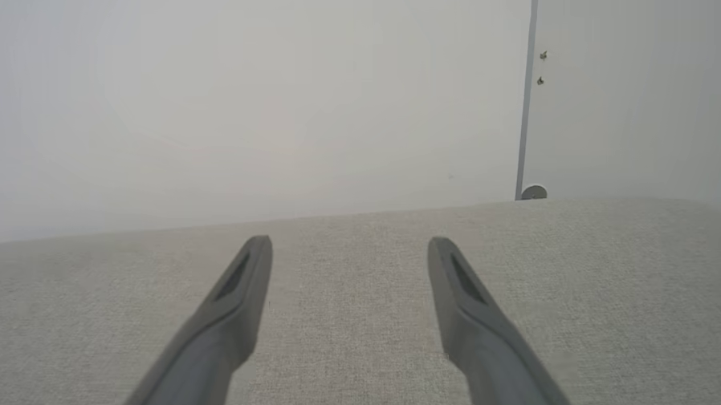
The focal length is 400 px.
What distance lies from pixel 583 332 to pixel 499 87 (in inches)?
15.42

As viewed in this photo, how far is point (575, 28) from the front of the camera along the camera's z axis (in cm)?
53.8

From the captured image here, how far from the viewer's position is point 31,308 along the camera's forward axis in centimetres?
33.2

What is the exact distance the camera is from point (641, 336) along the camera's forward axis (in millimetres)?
259

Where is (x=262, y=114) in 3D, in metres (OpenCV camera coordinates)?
(-0.145, -0.130, 0.570)

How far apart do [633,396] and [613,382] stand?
0.037 feet

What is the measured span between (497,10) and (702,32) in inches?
11.94

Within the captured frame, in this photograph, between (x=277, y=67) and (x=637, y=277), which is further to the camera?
(x=277, y=67)

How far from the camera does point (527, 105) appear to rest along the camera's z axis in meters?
0.58

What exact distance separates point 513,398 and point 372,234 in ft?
1.08

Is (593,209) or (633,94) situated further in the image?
(633,94)

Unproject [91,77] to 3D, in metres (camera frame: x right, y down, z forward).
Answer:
(-0.386, -0.179, 0.536)

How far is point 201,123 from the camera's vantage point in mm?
574

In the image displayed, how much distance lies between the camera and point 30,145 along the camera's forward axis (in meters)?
0.58

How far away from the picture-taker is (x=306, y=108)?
569mm

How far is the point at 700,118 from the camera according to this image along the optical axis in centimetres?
60.1

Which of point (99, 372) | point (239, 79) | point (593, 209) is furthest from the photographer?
point (239, 79)

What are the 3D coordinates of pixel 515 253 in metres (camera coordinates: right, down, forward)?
(0.132, 0.044, 0.346)

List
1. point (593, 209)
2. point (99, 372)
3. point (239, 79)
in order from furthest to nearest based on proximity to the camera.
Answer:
point (239, 79) > point (593, 209) > point (99, 372)

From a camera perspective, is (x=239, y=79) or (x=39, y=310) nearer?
(x=39, y=310)

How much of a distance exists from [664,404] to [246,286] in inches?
9.64

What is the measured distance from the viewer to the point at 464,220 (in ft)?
1.34

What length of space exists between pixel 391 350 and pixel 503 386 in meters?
0.20
